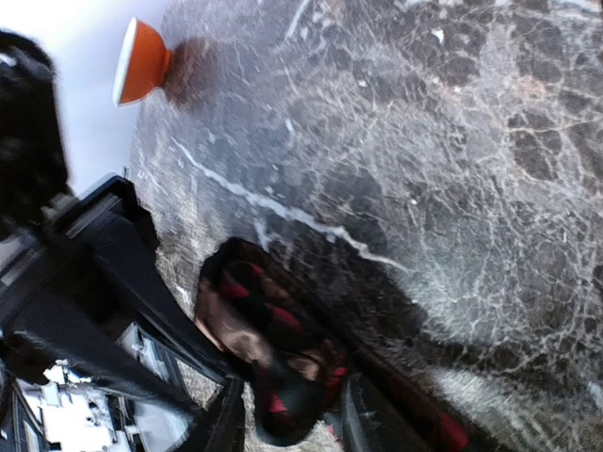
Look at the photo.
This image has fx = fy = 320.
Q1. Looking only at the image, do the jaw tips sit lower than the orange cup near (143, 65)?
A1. Yes.

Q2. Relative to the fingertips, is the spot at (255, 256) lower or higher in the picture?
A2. In the picture, the spot at (255, 256) appears higher than the fingertips.

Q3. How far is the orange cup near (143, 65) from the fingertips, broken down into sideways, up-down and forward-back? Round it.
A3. Seen from the gripper's frame, the fingertips reach the orange cup near (143, 65) by moving 17 cm left, 12 cm up and 30 cm forward.

